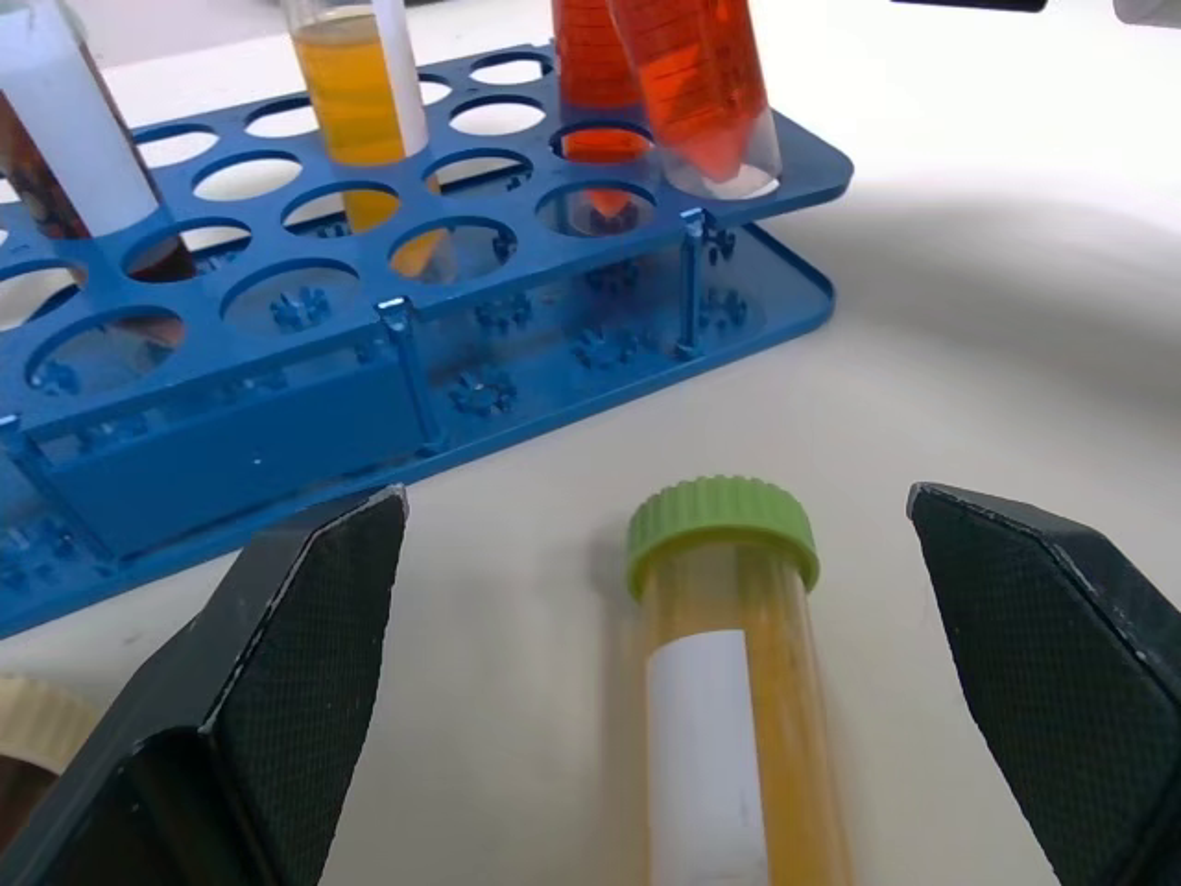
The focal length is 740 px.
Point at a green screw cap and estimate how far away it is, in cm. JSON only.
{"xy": [707, 506], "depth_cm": 12.8}
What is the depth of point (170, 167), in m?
0.195
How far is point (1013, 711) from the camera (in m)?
0.078
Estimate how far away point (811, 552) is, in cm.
13.1
